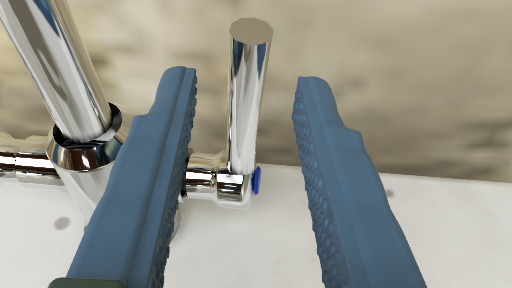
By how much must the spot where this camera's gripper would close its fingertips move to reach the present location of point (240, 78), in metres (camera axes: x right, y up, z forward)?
(-0.002, 0.004, -0.007)

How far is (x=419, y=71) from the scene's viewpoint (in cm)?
27.1

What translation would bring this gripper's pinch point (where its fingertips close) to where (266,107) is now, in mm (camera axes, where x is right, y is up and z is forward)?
(11, 6, 146)

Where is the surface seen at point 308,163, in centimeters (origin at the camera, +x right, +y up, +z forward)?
(1.5, -0.6, 13.1)

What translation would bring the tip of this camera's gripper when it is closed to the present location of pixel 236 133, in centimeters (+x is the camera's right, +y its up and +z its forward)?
(-0.4, -1.4, 1.7)

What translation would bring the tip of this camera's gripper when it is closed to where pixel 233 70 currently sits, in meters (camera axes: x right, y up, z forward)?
(-0.004, 0.007, -0.007)

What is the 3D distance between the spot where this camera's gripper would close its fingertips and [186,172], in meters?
0.07

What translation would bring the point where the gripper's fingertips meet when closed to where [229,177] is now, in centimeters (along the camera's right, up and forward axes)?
(-0.8, -3.3, 3.8)

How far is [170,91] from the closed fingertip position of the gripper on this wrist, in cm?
3.4

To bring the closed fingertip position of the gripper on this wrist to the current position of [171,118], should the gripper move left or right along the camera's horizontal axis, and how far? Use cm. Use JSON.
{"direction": "left", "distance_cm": 2.0}

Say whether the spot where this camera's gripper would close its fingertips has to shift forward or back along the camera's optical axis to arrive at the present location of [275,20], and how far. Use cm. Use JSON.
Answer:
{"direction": "forward", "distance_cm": 9.2}

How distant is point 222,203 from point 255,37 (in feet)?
0.29

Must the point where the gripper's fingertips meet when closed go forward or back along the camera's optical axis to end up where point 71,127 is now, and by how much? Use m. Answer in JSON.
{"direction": "forward", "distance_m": 0.019}

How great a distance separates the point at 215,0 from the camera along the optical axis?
25.9cm

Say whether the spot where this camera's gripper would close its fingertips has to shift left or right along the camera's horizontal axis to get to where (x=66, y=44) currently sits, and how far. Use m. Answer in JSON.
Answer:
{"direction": "left", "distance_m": 0.062}

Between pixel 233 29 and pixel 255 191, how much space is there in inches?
3.36

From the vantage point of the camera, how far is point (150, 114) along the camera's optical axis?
128 millimetres

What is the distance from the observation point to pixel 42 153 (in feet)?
0.71

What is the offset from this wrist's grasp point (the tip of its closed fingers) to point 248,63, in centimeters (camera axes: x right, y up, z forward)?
(0.1, 0.8, -1.3)
